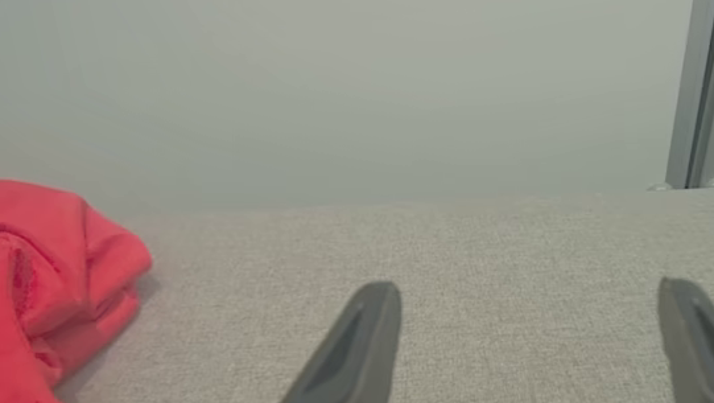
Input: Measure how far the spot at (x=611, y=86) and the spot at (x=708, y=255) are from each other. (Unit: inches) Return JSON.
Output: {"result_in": 15.3}
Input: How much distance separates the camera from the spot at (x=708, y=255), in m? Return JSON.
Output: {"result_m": 0.327}
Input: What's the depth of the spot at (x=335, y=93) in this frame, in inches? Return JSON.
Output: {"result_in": 27.3}
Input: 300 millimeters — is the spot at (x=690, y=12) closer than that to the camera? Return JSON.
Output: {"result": false}
